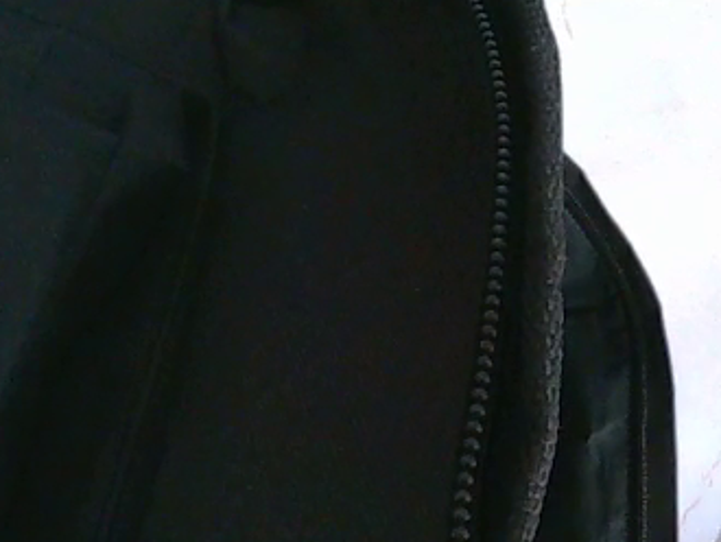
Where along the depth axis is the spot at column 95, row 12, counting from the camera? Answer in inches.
~13.2 in.

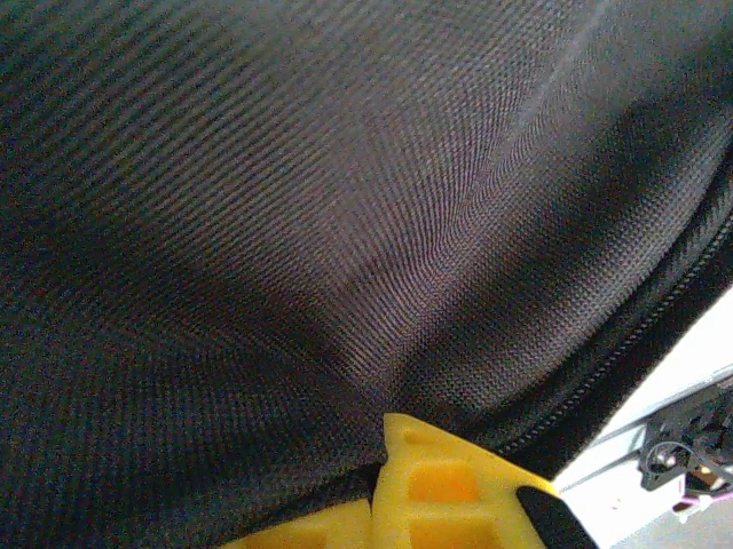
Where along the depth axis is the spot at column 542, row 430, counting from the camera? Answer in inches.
~4.6 in.

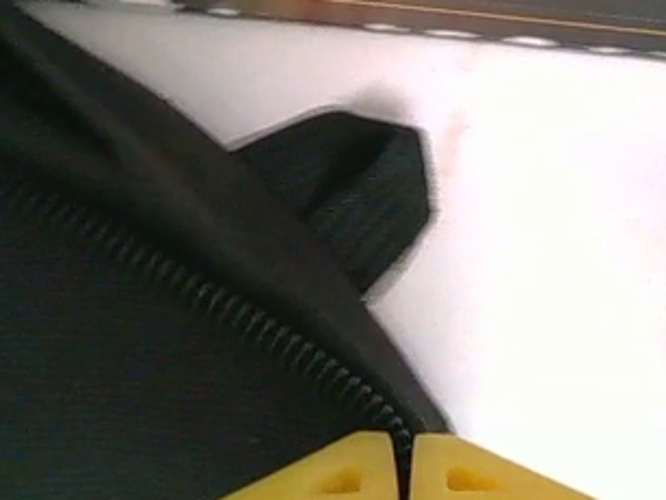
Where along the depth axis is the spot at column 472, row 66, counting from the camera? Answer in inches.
~8.3 in.

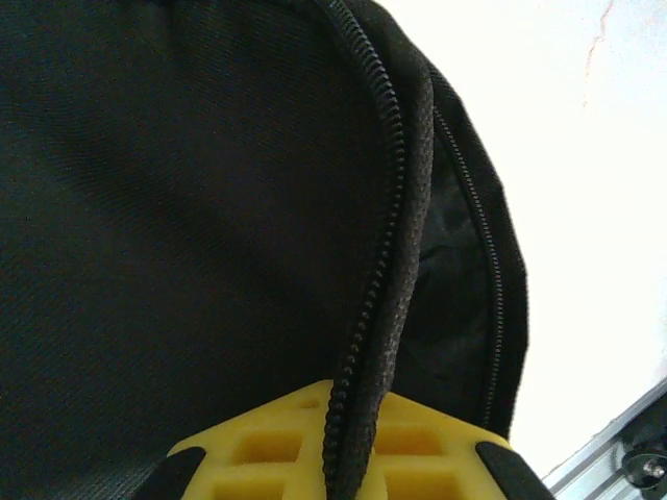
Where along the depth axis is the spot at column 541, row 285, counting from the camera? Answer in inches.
~10.9 in.

